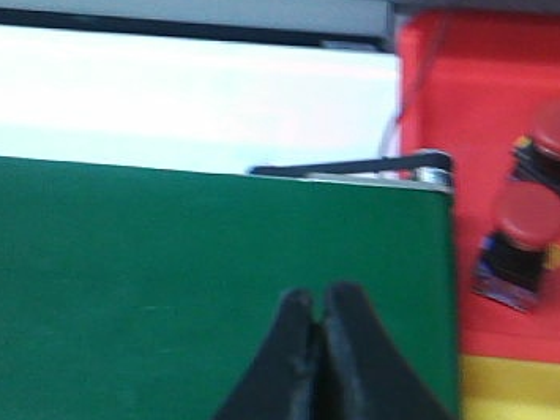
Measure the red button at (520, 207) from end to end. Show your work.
Actual size ≈ 3.4 cm
Edges: (501, 193), (557, 234)
Size in the image = √((557 − 501)² + (234 − 193)²) = 69 px
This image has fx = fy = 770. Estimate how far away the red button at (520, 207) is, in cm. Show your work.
Depth = focal length × actual size ÷ size in the image = 770 × 3.4 ÷ 69 = 37.9 cm
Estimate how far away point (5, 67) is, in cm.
56.5
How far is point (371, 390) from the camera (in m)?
0.083
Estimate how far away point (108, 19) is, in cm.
59.3
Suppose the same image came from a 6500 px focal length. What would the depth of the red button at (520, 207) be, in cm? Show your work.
Depth = focal length × actual size ÷ size in the image = 6500 × 3.4 ÷ 69 = 320.3 cm
